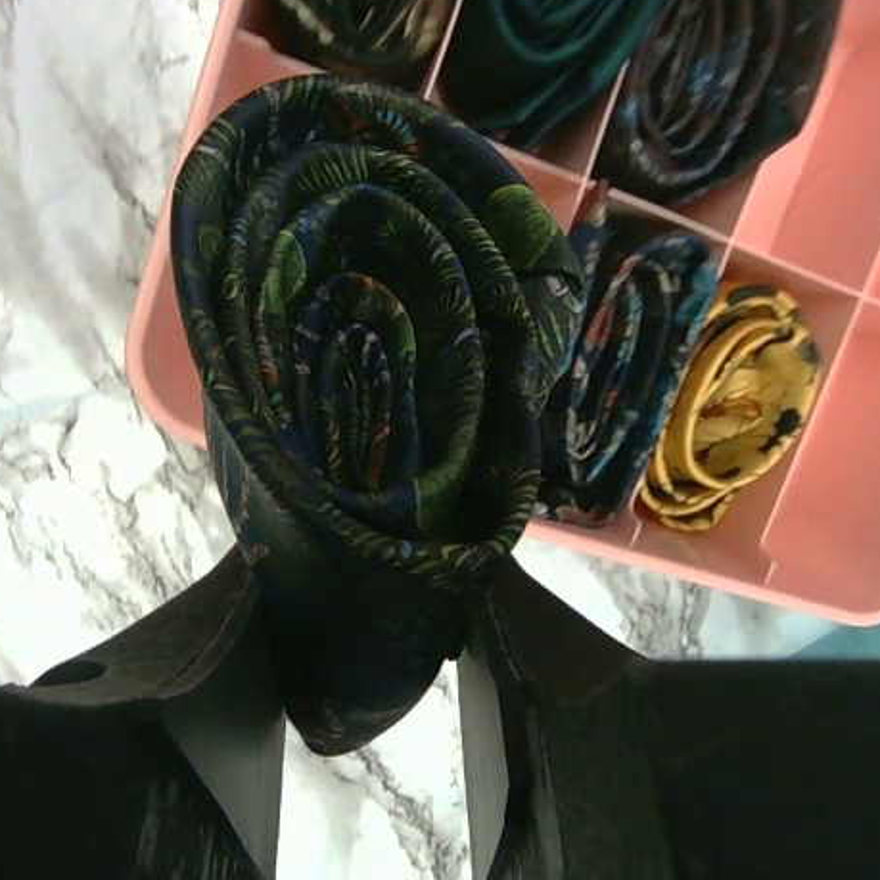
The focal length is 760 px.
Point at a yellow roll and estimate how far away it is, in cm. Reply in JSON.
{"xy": [729, 411], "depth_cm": 27.6}
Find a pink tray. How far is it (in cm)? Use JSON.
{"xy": [863, 589], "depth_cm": 29.6}
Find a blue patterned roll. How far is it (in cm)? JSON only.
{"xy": [633, 370], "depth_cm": 27.2}
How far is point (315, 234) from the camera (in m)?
0.115
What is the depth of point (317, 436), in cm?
10.4
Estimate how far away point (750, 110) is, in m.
0.259
